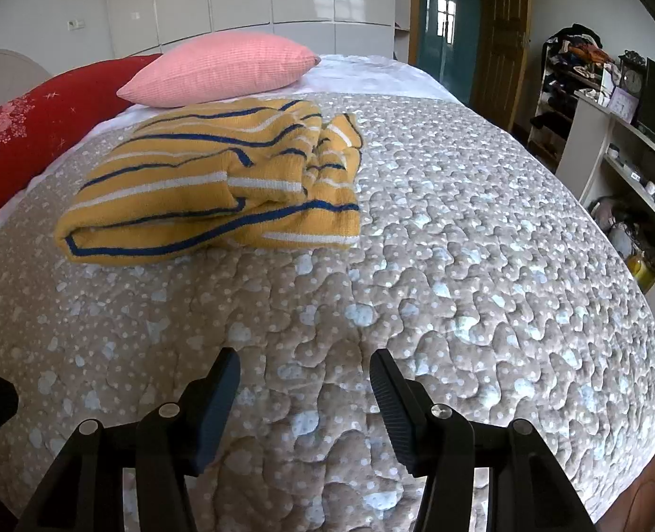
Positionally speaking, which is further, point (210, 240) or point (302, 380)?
point (210, 240)

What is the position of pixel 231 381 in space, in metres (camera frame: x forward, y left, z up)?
(0.094, 0.034, -0.042)

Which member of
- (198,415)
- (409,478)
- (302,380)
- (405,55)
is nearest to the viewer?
(198,415)

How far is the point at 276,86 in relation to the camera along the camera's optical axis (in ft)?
1.709

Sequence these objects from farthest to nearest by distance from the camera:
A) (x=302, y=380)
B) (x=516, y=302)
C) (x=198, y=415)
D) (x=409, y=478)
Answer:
1. (x=516, y=302)
2. (x=302, y=380)
3. (x=409, y=478)
4. (x=198, y=415)

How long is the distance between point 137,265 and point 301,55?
52.2 centimetres

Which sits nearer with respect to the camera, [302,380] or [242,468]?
[242,468]

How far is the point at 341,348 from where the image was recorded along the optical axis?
0.442ft

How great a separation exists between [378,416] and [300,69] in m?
0.612

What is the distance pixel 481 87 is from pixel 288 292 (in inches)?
122.93

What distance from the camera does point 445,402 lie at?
11.5 centimetres

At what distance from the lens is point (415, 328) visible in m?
0.142

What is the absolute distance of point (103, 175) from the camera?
0.136 meters

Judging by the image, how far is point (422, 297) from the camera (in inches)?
6.08

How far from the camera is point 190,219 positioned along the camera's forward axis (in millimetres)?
151

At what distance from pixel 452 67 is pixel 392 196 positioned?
10.280ft

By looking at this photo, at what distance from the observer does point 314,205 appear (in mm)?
163

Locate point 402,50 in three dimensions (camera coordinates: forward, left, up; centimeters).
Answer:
(187.4, -66.6, 179.2)

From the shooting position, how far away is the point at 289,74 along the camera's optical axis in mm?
504

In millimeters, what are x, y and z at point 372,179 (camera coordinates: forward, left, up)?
(243, -39, 75)

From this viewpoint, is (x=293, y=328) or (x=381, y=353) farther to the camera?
(x=293, y=328)

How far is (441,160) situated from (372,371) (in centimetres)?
24.8

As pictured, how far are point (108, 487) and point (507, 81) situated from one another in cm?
286.4
